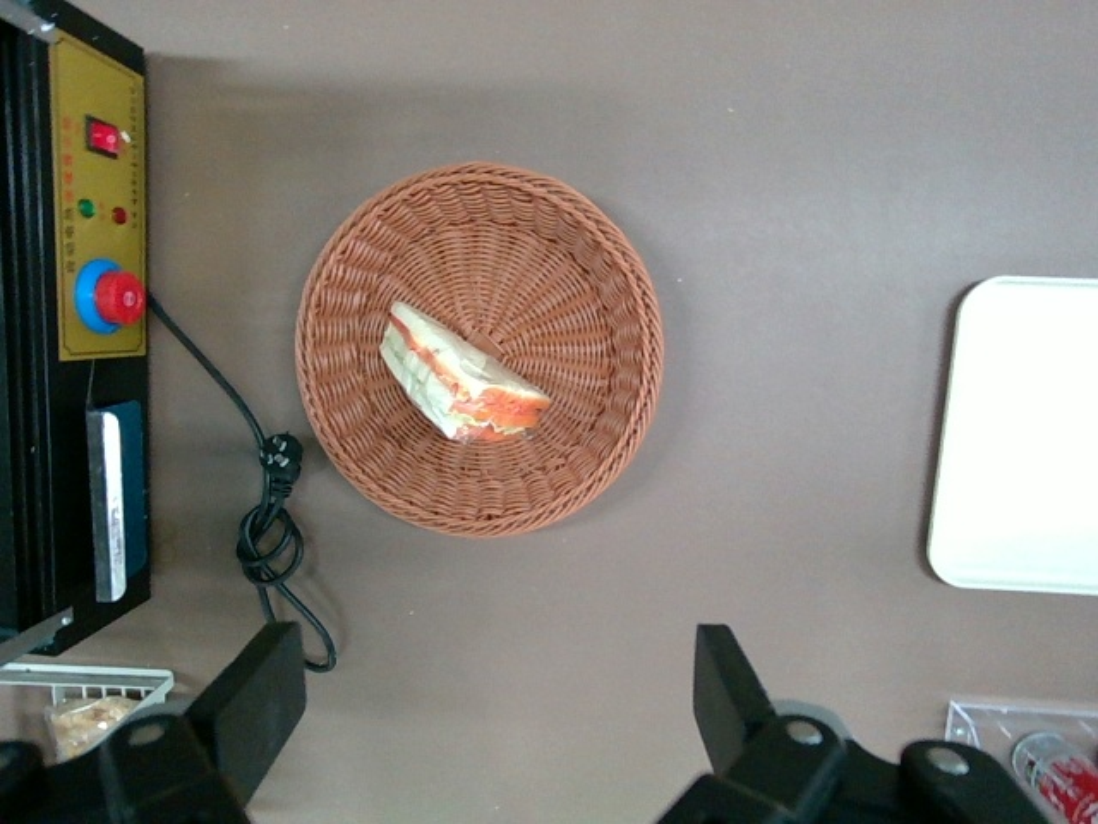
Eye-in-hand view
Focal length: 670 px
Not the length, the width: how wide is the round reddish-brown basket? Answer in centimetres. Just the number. 29.2
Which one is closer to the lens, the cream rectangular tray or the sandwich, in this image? sandwich
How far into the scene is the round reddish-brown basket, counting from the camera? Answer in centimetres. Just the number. 55.0
